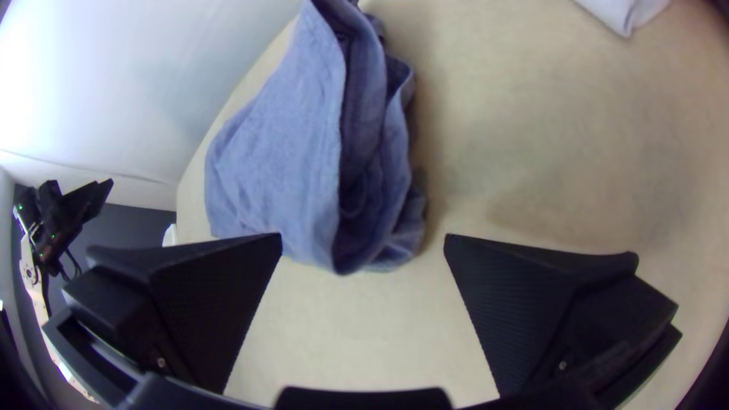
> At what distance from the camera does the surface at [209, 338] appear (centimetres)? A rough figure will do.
The camera is 5 centimetres from the surface at [209, 338].
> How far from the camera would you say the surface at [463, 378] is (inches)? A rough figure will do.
Its depth is about 4 inches.
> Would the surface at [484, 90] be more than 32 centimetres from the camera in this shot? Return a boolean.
False
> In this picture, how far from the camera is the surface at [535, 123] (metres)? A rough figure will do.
Depth: 0.11 metres.
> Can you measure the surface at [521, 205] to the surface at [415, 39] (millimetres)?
Approximately 131 millimetres.
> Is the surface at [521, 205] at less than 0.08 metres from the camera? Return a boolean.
False
